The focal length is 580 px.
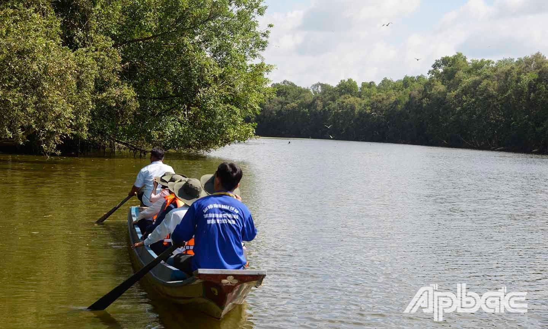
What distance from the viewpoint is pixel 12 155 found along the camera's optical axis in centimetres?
3134

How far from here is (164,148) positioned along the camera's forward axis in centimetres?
3544

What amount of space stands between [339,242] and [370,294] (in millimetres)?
3957

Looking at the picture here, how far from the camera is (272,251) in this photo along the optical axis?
11.9 m

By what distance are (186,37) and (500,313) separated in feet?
87.8

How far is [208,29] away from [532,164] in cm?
2979

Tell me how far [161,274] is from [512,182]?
86.8 feet

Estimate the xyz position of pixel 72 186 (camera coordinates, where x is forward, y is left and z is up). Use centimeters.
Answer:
(1988, 692, -74)

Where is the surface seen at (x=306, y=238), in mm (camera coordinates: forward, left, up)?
(13492, -748, -1722)

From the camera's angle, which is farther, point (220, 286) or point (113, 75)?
point (113, 75)

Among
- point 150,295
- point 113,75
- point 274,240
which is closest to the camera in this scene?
point 150,295

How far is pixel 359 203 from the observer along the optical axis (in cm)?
2023

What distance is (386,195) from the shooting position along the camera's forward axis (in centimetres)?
2294

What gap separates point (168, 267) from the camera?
7812 millimetres

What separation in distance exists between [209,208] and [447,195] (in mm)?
19084

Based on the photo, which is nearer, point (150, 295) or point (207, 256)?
point (207, 256)

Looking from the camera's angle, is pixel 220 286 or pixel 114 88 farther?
pixel 114 88

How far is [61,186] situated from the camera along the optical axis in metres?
19.5

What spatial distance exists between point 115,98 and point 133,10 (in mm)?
5400

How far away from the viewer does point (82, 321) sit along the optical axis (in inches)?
290

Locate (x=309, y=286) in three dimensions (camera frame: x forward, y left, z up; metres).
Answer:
(9.52, -0.58, -2.01)

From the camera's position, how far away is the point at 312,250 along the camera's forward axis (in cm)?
1228

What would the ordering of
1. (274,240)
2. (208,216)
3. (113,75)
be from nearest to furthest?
(208,216)
(274,240)
(113,75)
